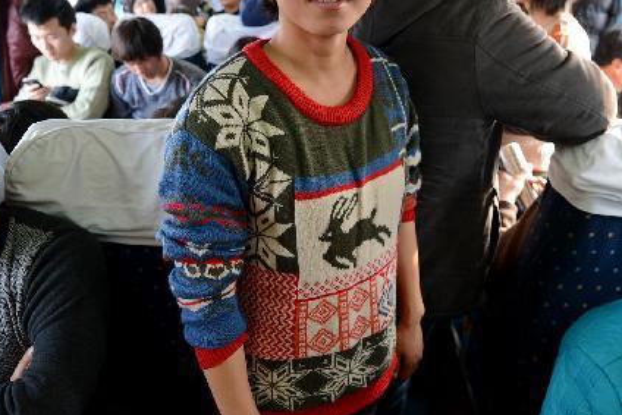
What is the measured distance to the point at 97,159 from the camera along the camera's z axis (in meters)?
1.40

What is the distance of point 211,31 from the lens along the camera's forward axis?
5330 millimetres

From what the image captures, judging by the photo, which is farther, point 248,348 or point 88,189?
point 88,189

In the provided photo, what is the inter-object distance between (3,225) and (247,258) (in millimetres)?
723

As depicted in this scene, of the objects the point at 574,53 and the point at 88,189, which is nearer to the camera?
the point at 574,53

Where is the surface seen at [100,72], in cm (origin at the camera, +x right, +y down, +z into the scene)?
(-164, -107, 374)

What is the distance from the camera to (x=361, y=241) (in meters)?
1.07

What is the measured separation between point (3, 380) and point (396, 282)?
101cm

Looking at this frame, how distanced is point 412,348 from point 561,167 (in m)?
0.66

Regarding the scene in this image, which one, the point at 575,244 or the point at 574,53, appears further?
the point at 575,244

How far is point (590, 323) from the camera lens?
51.1 inches

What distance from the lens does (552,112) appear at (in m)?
1.17

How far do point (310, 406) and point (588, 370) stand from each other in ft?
2.19

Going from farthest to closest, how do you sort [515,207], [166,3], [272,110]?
1. [166,3]
2. [515,207]
3. [272,110]

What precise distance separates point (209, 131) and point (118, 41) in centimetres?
282

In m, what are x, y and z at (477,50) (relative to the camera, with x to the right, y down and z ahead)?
(0.41, -0.39, 1.16)

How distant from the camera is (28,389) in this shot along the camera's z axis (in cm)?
114

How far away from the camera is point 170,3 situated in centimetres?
684

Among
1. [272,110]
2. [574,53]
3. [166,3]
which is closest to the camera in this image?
[272,110]

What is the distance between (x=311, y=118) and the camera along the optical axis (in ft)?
3.13

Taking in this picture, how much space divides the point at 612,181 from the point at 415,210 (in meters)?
0.52

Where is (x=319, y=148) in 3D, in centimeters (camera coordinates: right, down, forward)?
(2, -12, 97)

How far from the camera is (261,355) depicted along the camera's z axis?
3.79ft
